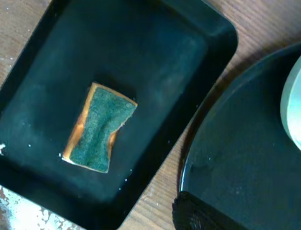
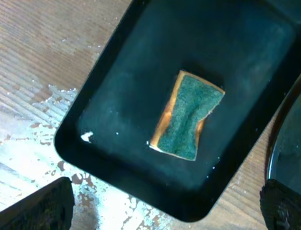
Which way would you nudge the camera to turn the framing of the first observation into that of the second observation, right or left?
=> left
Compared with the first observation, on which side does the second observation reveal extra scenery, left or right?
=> left
